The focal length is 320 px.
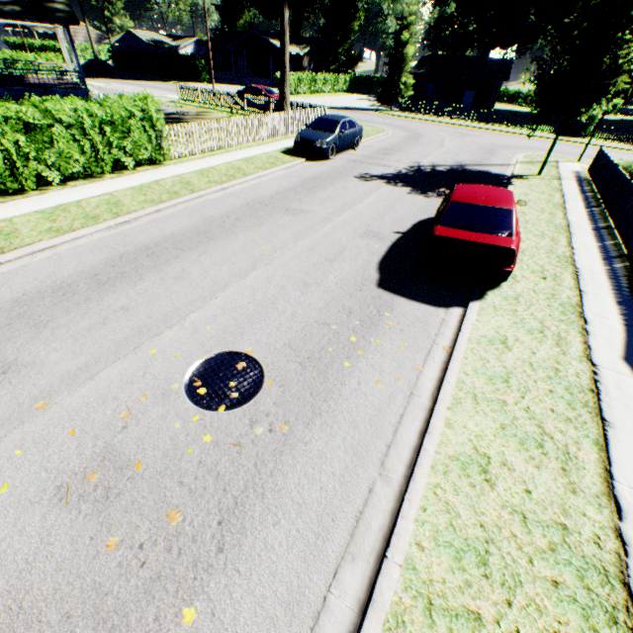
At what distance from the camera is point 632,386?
16.6 feet

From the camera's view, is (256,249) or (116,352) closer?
(116,352)

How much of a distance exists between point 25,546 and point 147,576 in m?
1.23

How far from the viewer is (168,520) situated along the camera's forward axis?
3.24 m

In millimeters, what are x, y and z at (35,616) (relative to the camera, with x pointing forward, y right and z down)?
(2639, -2346, 2503)

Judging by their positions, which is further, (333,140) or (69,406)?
(333,140)

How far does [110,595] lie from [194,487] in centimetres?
103

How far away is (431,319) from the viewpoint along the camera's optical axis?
6211 millimetres

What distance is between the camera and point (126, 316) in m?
5.63

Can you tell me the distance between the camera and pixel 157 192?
10.2 m

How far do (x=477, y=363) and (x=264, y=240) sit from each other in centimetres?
578

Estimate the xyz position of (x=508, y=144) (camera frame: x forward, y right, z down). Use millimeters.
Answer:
(23172, 14084, -12564)

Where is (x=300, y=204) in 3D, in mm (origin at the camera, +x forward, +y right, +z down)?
(10609, -547, -3763)

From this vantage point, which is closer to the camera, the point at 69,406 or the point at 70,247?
the point at 69,406

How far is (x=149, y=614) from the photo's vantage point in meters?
2.70

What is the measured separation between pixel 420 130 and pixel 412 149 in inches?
342

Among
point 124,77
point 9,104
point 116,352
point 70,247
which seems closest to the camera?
point 116,352

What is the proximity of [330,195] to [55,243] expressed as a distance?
827 cm

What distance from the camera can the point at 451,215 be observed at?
6949 mm

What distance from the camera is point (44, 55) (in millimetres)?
32625

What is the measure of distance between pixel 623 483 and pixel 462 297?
13.1ft

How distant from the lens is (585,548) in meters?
3.23

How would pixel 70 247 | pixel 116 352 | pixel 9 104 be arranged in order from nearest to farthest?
1. pixel 116 352
2. pixel 70 247
3. pixel 9 104
